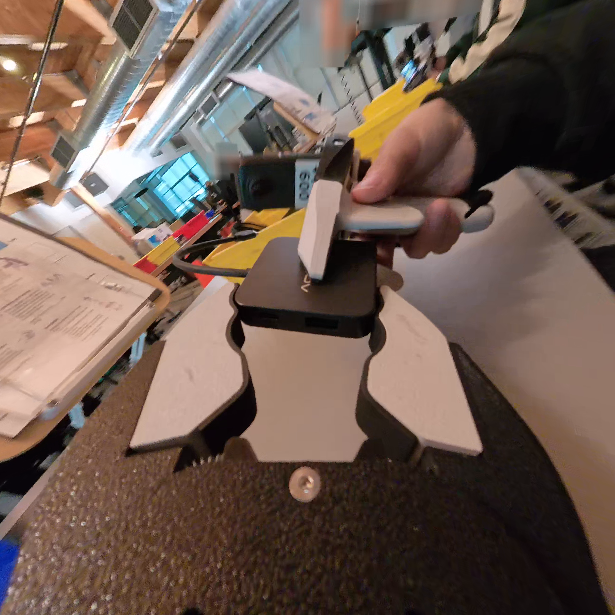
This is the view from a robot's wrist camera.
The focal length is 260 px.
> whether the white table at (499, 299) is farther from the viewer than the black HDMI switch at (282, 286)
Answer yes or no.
yes
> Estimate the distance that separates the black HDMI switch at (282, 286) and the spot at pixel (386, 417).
6.9 cm
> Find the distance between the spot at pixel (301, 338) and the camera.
31.6 cm
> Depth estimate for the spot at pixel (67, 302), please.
41.7 cm
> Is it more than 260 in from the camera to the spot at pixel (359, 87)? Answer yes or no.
no
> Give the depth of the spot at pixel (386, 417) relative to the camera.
6.6 cm
